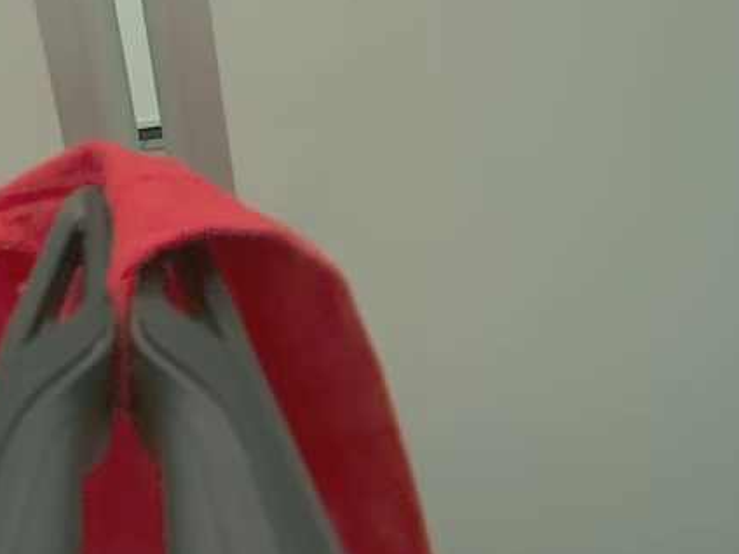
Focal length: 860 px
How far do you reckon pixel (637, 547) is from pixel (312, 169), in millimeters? 270mm
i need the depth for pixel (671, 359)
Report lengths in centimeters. 49.5cm
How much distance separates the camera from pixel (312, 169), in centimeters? 42.9cm
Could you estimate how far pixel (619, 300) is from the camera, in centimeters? 47.8cm
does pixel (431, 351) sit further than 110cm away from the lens no
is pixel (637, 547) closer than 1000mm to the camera yes
